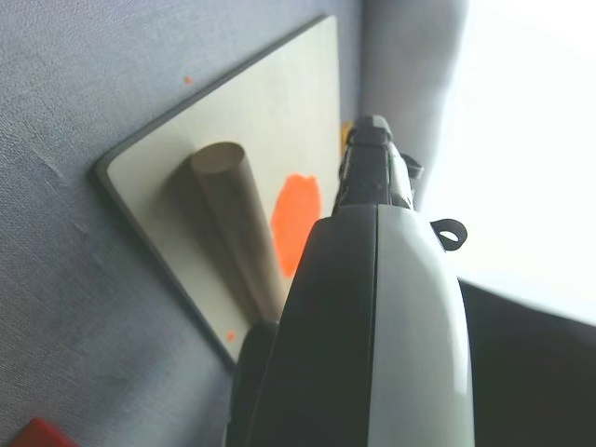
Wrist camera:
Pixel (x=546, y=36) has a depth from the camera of 27.6 cm.
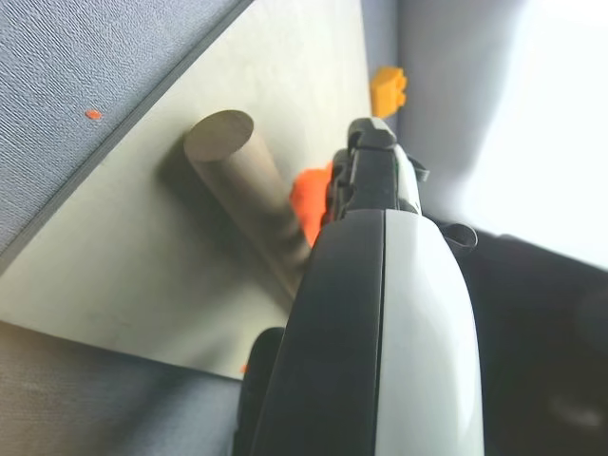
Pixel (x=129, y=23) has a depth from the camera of 8.8 cm.
